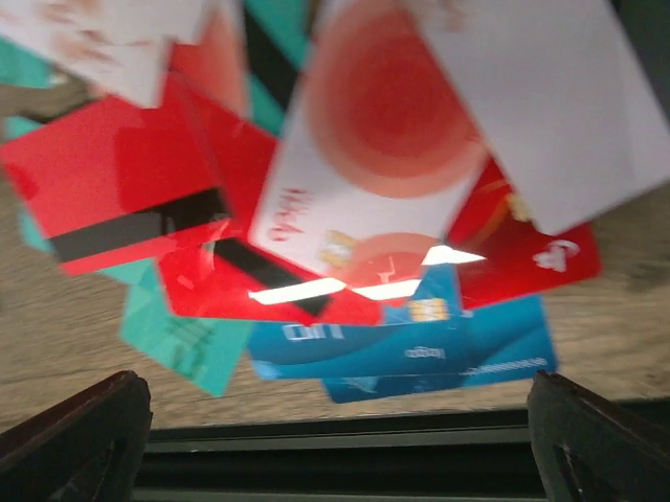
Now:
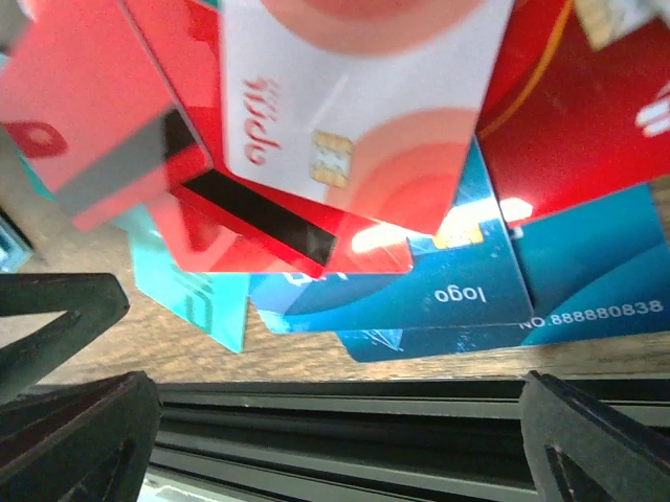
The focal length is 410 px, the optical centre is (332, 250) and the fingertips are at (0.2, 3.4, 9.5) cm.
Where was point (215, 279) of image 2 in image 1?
[213, 331]
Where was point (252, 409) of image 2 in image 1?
[201, 454]
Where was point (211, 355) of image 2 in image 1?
[186, 400]
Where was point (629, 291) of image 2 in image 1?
[526, 352]
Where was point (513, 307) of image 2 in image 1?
[459, 362]
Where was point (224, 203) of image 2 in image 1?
[242, 265]
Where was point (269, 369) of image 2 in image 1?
[245, 412]
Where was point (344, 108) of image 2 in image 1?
[354, 218]
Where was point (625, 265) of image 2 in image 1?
[525, 336]
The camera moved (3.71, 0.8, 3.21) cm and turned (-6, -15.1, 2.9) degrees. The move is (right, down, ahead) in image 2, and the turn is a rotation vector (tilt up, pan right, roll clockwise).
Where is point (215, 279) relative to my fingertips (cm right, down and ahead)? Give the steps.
In image 1: (213, 331)
Lens distortion: small
Without the rotation = (213, 331) rotated by (6, 15.1, -2.9) degrees = (328, 288)
Shift in x = 328 − 215 = 113 px
Pixels from centre = 328 − 332 = -4 px
Depth = (focal length × move right − pixels from centre × move ahead) / shift = (410 × 3.71 − (-4) × 3.21) / 113 = (1521.1 − (-12.84)) / 113 = 1533.94 / 113 = 13.6 cm
Right of the camera = (x − centre x) × depth / focal length = (215 − 332) × 13.6 / 410 = -3.9 cm
Down from the camera = (y − centre y) × depth / focal length = (279 − 250) × 13.6 / 410 = 1.0 cm
Offset = (right, down, depth) − fingertips = (-3.9, 1.0, 13.6) − (0.2, 3.4, 9.5) = (-4.1, -2.4, 4.1) cm
Between the fingers? no
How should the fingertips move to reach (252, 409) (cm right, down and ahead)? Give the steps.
In image 1: (201, 454)
Lens distortion: small
Without the rotation = (201, 454) rotated by (6, 15.1, -2.9) degrees = (325, 399)
Shift in x = 325 − 252 = 73 px
Pixels from centre = 325 − 332 = -7 px
Depth = (focal length × move right − pixels from centre × move ahead) / shift = (410 × 3.71 − (-7) × 3.21) / 73 = (1521.1 − (-22.47)) / 73 = 1543.57 / 73 = 21.1 cm
Right of the camera = (x − centre x) × depth / focal length = (252 − 332) × 21.1 / 410 = -4.1 cm
Down from the camera = (y − centre y) × depth / focal length = (409 − 250) × 21.1 / 410 = 8.2 cm
Offset = (right, down, depth) − fingertips = (-4.1, 8.2, 21.1) − (0.2, 3.4, 9.5) = (-4.3, 4.8, 11.6) cm
Between the fingers? no
